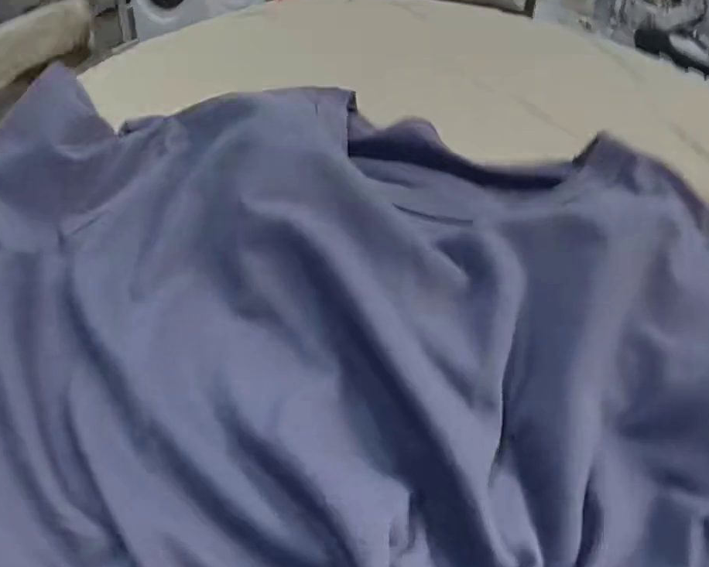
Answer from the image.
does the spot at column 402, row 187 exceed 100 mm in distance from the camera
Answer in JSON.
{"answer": true}
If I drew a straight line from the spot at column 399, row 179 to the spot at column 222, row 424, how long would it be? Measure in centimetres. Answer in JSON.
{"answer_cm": 17}
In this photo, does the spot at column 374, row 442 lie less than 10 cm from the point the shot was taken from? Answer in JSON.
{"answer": false}
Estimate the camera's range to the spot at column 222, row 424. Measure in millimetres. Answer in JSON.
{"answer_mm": 148}
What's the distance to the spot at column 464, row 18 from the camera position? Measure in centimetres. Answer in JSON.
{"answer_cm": 67}
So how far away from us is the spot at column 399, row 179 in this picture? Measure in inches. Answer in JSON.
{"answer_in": 10}
